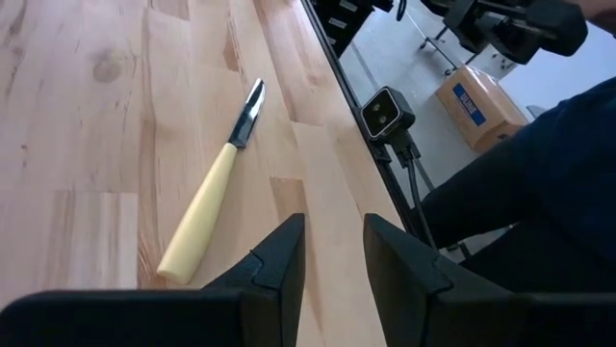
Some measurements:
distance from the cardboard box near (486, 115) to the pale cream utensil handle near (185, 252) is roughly 8.9 feet
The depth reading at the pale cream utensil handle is 0.6 feet.
